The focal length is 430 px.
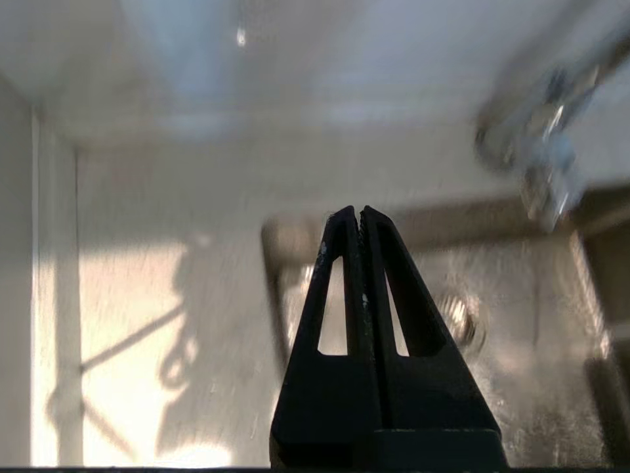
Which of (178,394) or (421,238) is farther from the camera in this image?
(421,238)

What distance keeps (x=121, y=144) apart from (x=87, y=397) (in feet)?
0.714

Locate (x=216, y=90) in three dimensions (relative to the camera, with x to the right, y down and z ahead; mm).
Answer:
(-83, -122, 360)

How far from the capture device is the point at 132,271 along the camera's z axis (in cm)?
36.7

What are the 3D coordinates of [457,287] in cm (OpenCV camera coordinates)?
(14.4, 5.2, 43.0)

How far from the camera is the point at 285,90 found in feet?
1.240

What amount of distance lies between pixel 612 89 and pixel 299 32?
0.400m

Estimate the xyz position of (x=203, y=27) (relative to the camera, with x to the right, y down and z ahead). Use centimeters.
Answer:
(-7.6, -14.2, 29.2)

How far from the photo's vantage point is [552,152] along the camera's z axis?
383 mm

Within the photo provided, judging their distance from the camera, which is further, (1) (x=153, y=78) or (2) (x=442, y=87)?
(2) (x=442, y=87)

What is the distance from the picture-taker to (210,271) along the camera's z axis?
379 mm

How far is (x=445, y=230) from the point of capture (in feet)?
1.452

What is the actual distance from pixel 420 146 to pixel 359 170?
0.074 m

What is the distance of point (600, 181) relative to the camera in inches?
19.03

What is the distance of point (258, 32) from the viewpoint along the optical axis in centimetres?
30.5

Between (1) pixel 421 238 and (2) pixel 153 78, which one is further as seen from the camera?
(1) pixel 421 238

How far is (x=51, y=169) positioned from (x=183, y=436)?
0.820 feet

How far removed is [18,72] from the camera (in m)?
0.299

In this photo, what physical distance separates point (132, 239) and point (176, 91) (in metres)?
0.132

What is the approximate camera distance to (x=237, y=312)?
37.2cm

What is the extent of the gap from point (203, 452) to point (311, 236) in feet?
0.678
